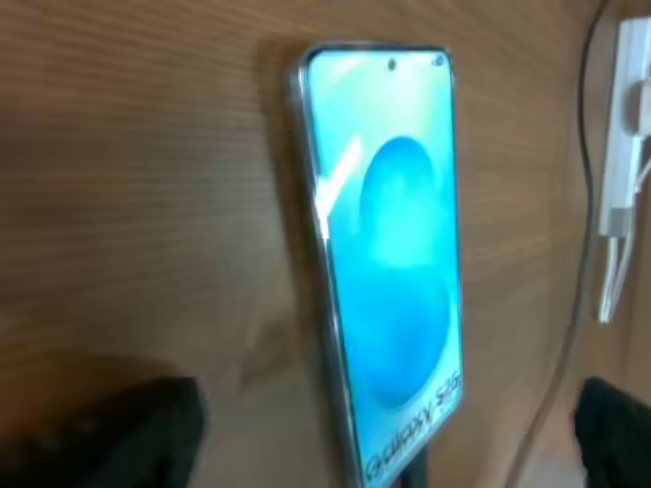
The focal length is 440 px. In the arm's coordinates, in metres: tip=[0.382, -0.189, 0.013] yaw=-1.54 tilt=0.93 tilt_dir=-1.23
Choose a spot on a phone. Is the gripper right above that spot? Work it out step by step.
Phone: pixel (370, 88)
Going straight down, the gripper lands at: (277, 352)
Error right in the picture ≈ 0.030 m
Error up in the picture ≈ 0.069 m
Picture right, in the arm's axes = (cos(yaw), sin(yaw)) = (cos(-1.54), sin(-1.54)) = (0.031, -1.000)
Picture up, in the arm's axes = (-sin(yaw), cos(yaw)) = (1.000, 0.031)
Move = error right × picture right + error up × picture up = 0.030 × (0.031, -1.000) + 0.069 × (1.000, 0.031) = (0.070, -0.028) m
New position = tip + move = (0.382, -0.189) + (0.070, -0.028) = (0.452, -0.217) m
Length of the move = √(0.070² + (-0.028)²) = 0.075 m
Lined up (within 0.02 m)? 0.075 ≥ 0.02, so no
